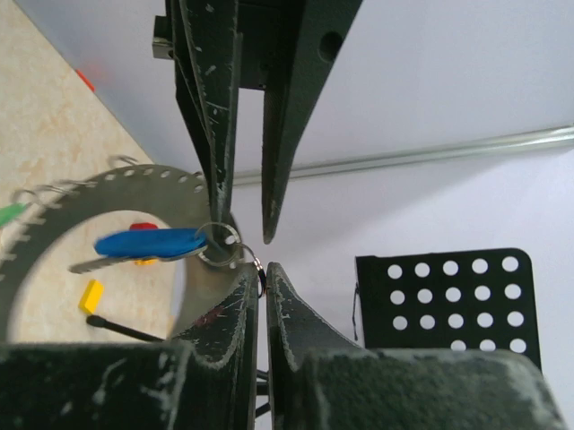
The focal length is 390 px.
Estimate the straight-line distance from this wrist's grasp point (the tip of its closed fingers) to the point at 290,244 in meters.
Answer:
0.774

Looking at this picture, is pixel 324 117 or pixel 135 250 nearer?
pixel 135 250

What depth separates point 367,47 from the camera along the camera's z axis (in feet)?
2.232

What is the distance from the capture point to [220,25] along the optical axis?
4.78 inches

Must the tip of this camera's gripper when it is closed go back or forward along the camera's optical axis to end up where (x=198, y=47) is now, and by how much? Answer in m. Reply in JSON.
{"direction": "back", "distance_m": 0.025}

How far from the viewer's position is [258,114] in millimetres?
821

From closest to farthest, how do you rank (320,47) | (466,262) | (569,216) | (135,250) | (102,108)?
(320,47), (135,250), (466,262), (102,108), (569,216)

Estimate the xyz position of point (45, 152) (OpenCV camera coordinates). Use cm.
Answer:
(-35.7, -9.2, 55.6)

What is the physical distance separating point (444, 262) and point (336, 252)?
0.298 meters

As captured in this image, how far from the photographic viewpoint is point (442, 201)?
88.8cm

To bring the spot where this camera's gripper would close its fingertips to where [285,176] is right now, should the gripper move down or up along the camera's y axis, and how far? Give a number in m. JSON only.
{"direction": "up", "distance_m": 0.036}

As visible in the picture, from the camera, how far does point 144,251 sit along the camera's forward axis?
0.149 metres

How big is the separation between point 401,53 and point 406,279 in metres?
0.396

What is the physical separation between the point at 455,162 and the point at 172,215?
0.876 m

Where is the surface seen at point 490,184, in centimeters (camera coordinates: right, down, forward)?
(45.4, -6.7, 88.0)

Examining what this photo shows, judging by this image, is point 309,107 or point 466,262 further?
point 466,262

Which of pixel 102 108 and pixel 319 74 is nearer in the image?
pixel 319 74

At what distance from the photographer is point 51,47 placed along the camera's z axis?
590mm

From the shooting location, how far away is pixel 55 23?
62.2cm

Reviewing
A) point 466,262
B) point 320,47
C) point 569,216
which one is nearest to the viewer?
point 320,47

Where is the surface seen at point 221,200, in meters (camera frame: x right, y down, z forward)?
(-0.025, -0.006, 0.146)

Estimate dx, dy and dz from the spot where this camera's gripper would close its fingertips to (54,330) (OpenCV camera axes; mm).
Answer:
(-323, 143, 387)

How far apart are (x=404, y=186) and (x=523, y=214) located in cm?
25.0

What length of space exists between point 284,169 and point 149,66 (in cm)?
66.5

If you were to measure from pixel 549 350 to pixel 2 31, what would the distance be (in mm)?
1018

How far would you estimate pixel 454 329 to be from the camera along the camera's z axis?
2.052 ft

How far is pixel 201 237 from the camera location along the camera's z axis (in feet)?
0.490
